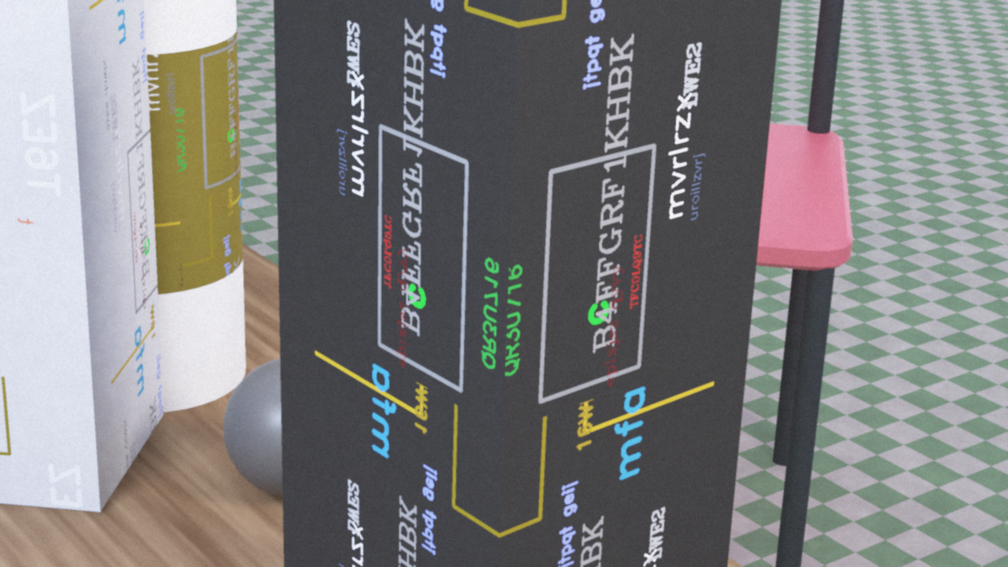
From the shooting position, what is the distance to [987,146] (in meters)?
3.624

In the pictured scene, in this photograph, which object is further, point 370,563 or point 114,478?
point 114,478

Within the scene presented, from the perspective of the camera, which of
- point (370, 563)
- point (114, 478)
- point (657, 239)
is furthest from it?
point (114, 478)

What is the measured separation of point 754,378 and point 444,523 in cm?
224.6

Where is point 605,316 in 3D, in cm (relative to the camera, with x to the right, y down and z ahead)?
(1.9, 0.6, 32.2)

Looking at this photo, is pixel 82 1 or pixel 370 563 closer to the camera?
pixel 370 563

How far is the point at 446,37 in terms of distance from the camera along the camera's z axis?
0.986ft

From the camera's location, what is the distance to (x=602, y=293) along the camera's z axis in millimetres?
320

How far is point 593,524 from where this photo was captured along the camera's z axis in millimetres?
339

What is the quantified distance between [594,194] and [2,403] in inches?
9.08

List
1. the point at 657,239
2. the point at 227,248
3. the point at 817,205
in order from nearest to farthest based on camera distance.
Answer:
the point at 657,239 → the point at 227,248 → the point at 817,205

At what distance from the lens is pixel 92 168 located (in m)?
0.457

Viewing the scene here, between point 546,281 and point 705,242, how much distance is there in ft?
0.134

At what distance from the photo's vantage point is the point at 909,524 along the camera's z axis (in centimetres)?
217.1

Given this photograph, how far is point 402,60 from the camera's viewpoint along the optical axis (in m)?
0.312

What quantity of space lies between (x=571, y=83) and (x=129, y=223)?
22.8cm

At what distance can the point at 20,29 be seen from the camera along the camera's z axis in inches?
17.08

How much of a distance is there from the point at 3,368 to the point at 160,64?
9.9 centimetres

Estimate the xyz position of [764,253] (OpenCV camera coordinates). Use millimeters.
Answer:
(267, -30, 1784)

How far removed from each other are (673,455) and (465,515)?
1.85 inches

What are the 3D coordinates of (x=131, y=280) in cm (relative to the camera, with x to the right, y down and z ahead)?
(-10.7, -0.1, 49.8)

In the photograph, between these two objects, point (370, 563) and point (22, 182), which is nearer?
point (370, 563)

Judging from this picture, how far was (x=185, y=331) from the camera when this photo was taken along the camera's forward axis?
1.762 ft
